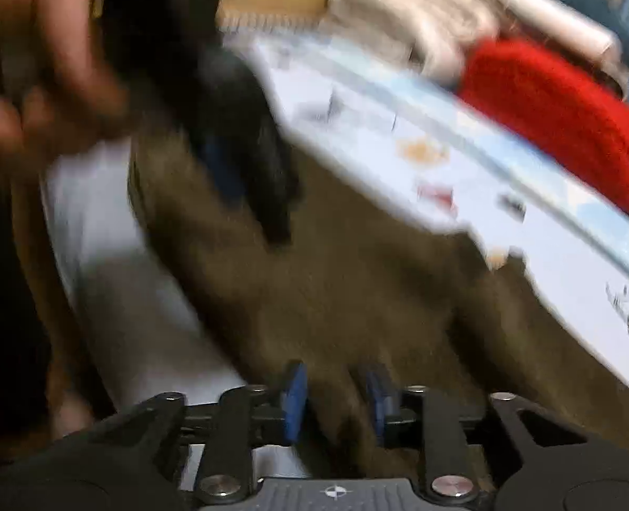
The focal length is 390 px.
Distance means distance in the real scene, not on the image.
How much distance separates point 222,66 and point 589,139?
0.907 metres

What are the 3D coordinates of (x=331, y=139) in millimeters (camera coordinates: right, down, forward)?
(23, -172, 566)

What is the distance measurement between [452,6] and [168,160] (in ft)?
3.173

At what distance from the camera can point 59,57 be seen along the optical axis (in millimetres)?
124

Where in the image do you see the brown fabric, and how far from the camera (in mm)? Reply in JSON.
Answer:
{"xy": [367, 294], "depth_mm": 311}

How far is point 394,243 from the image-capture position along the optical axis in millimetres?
351

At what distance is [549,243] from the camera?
51.0cm

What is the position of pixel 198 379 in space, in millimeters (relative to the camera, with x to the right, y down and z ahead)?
(-75, 78, 235)

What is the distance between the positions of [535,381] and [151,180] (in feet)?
1.166

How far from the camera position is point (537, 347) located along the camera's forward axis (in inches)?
10.32

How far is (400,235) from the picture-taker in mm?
360

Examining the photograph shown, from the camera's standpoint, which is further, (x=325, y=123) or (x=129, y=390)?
(x=325, y=123)

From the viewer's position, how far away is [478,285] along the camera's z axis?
0.286m

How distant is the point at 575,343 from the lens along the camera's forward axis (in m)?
0.264

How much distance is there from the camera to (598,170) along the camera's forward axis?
732mm

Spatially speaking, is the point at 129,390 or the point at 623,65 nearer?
the point at 129,390

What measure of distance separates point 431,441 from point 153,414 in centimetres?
6.1

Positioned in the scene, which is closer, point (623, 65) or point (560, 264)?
point (560, 264)
